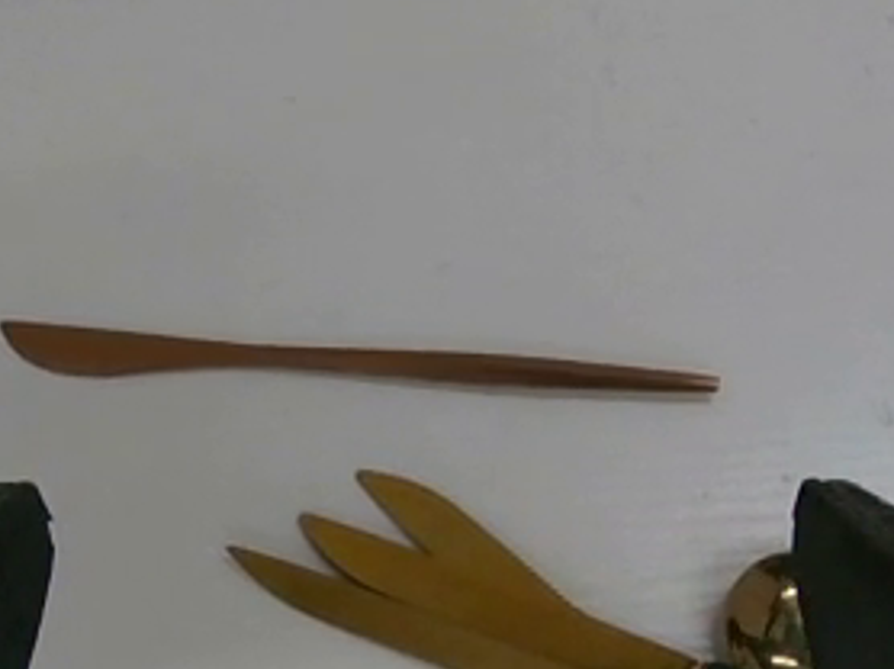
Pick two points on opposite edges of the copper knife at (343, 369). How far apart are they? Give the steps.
True span ≈ 20.7 cm
Opposite edges: (9, 346), (712, 395)
Apparent span = √((712 − 9)² + (395 − 346)²) = 705 px
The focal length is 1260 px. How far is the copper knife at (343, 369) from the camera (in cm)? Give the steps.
Distance from the camera = focal length × true span ÷ apparent span = 1260 × 20.7 ÷ 705 = 37.0 cm
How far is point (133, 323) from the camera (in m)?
0.375
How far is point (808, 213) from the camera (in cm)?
36.8
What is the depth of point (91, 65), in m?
0.410
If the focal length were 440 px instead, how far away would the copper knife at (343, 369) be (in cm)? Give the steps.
Distance from the camera = focal length × true span ÷ apparent span = 440 × 20.7 ÷ 705 = 12.9 cm
